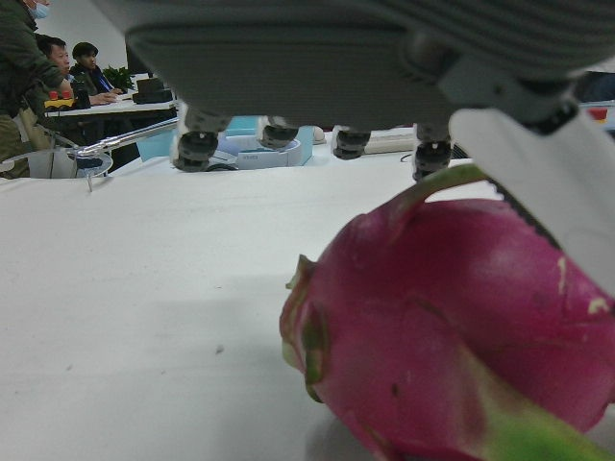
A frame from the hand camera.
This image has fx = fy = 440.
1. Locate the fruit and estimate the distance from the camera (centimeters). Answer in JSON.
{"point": [461, 327], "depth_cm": 13.2}
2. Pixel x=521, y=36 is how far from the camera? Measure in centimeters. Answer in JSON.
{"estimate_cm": 6.4}
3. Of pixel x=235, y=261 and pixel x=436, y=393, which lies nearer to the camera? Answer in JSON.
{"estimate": "pixel x=436, y=393"}
